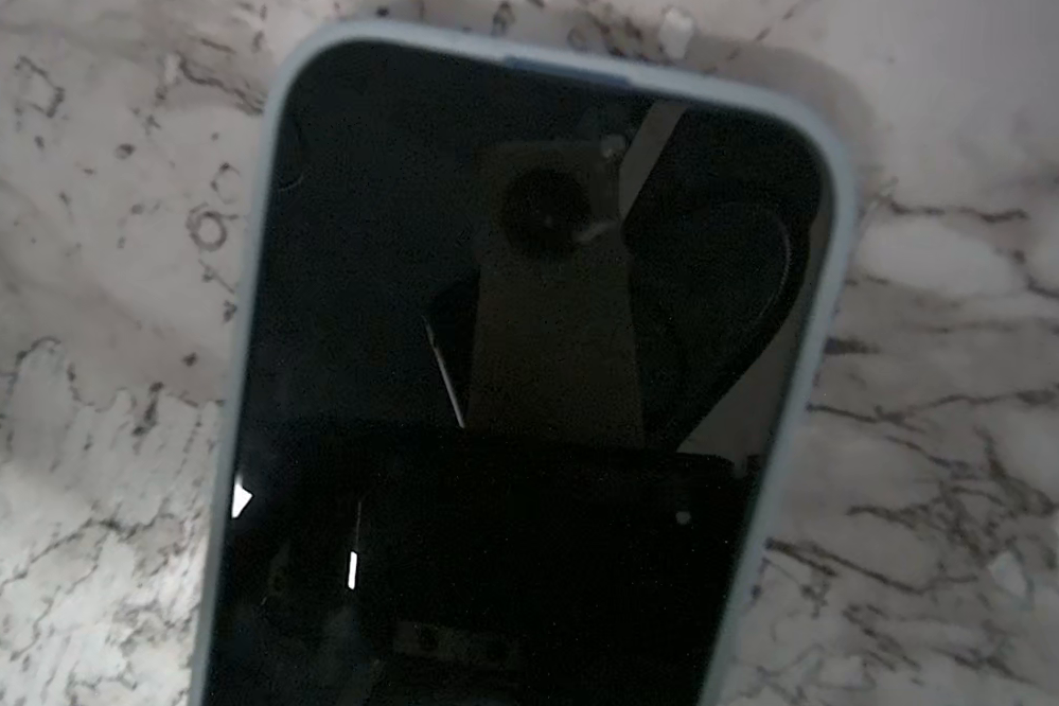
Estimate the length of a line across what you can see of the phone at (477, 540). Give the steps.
Physical size ≈ 7.7 cm
Endpoints: (213, 502), (750, 580)
Apparent size = sqrt((750 - 213)^2 + (580 - 502)^2) = 543 px
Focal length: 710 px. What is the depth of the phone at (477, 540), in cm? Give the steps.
Depth = focal length * physical size / apparent size = 710 * 7.7 / 543 = 10.1 cm
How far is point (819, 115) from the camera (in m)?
0.093
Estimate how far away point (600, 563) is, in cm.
9.7
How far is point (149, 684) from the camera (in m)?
0.121
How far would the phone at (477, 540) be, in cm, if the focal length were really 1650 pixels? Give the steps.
Depth = focal length * physical size / apparent size = 1650 * 7.7 / 543 = 23.4 cm
